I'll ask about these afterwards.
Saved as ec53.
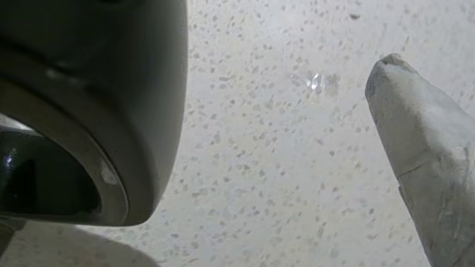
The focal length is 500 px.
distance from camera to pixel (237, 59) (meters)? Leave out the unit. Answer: 0.255
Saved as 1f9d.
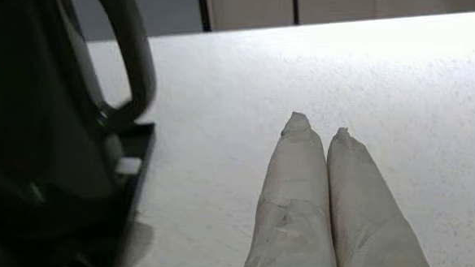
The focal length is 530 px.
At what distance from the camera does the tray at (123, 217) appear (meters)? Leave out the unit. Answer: 0.477
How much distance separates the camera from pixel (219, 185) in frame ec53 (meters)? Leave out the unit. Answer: 0.235
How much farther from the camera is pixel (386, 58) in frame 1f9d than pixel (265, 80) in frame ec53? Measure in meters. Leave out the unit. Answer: 0.443
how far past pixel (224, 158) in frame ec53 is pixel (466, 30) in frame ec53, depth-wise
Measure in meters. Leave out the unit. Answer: 0.054
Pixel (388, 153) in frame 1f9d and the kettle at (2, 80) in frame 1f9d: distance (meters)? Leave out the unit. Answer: 0.358
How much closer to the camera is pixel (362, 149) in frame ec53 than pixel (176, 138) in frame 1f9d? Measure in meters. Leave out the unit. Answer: 0.329
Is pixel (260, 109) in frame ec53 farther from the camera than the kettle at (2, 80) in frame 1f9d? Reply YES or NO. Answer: NO
